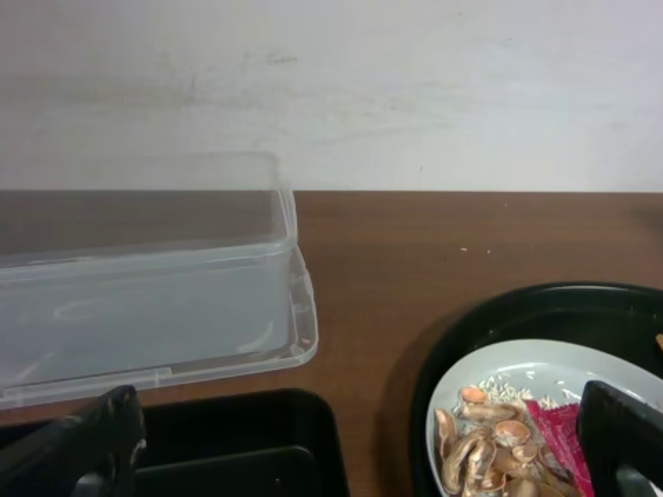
What's the camera's distance to the surface at (506, 309) in centimeters? Leave out the unit. 37.8
Need depth of the surface at (213, 163) from the camera. Report lengths in centimeters. Leave out the unit. 62.4
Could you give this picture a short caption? Containers and a plate of food scraps on a table
is the camera less than 32 centimetres away from the surface at (493, 43) no
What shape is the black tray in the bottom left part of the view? It looks rectangular with rounded corners.
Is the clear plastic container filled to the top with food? No, it looks empty.
